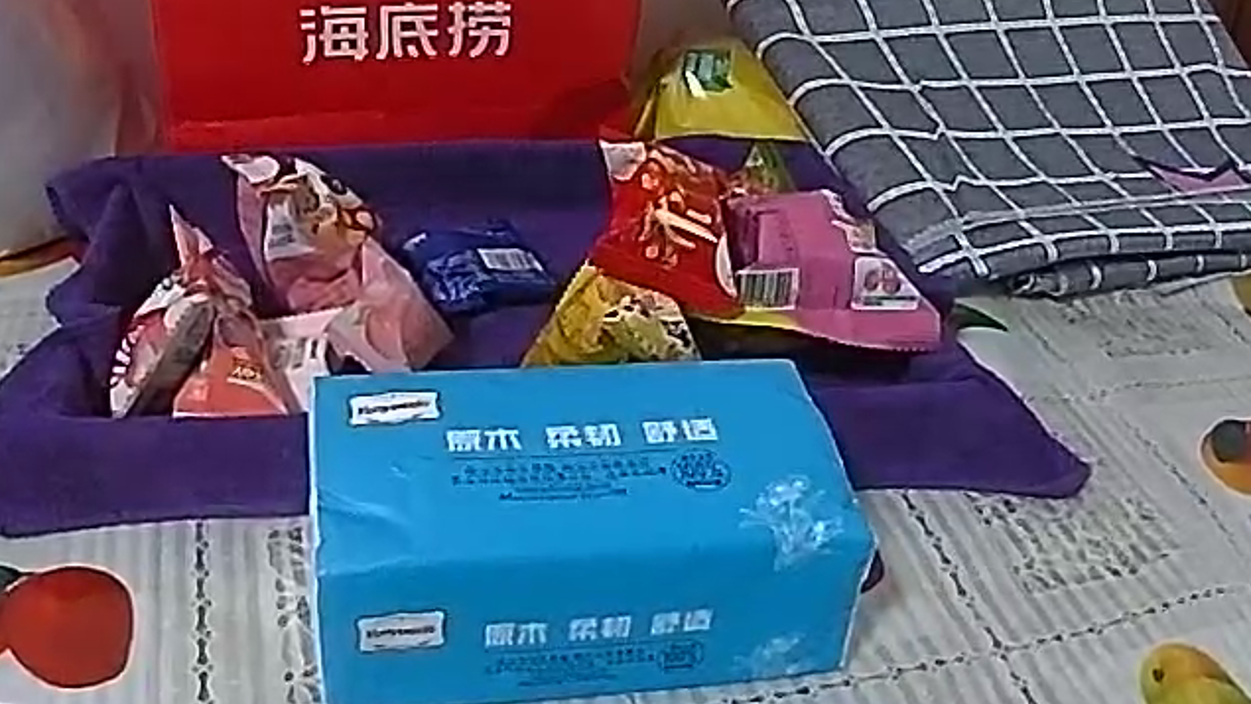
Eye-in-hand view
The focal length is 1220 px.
Q: Verify: width of the blue tissue pack > 18cm? True or false?
A: false
Q: Length of the blue tissue pack (longest side)? [cm] Reply in plain English.
A: Around 15.0cm, longest side.
Q: Given the purple towel and the blue tissue pack, return the one farther from the camera. Reply in plain English.
A: The purple towel is deeper.
